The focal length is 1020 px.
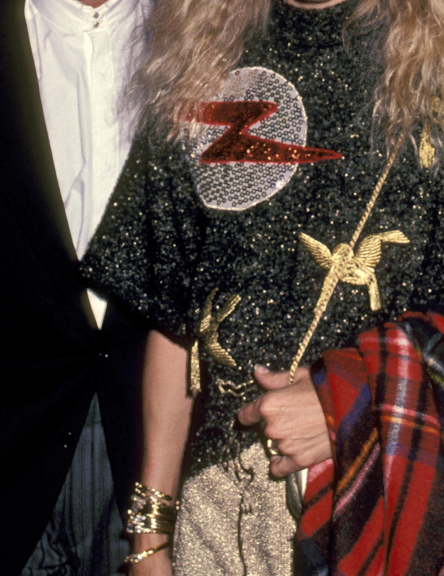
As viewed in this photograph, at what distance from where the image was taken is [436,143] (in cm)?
125

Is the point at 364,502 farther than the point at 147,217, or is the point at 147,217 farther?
the point at 147,217

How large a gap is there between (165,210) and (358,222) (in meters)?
0.29

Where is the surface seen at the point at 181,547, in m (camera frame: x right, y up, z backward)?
(-0.05, -0.35, -1.41)

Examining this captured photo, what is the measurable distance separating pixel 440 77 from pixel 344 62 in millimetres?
139

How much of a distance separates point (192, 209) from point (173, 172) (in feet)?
0.20

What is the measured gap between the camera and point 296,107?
135 cm

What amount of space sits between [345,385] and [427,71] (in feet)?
1.36

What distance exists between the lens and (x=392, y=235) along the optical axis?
127 centimetres

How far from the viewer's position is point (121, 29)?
176 cm

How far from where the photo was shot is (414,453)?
1.16 meters

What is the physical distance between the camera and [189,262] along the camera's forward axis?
1.43 m

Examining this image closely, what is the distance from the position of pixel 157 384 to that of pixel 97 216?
1.16 ft

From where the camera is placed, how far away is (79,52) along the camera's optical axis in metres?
1.75

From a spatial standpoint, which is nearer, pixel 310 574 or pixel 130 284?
pixel 310 574

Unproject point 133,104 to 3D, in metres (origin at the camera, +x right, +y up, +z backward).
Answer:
(-0.14, 0.29, -1.58)

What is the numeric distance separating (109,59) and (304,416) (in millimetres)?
814

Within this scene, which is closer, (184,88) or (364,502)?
(364,502)

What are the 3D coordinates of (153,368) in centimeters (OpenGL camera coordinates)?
(-10, -11, -149)

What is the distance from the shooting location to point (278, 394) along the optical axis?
48.0 inches

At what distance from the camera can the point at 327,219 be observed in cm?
130
